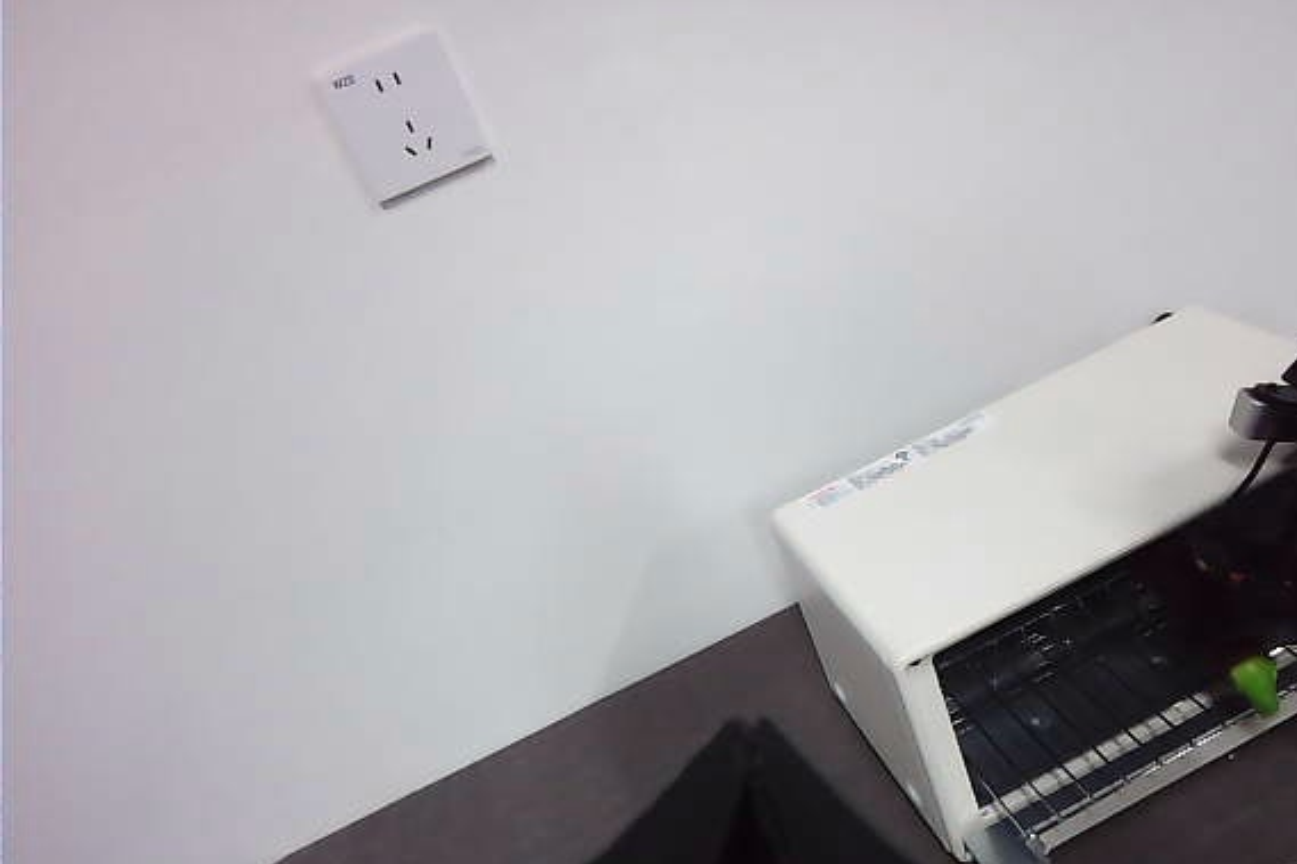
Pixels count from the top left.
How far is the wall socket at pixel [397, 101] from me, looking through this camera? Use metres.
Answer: 0.698 metres
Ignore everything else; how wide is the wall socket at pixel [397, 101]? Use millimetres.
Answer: 87 millimetres
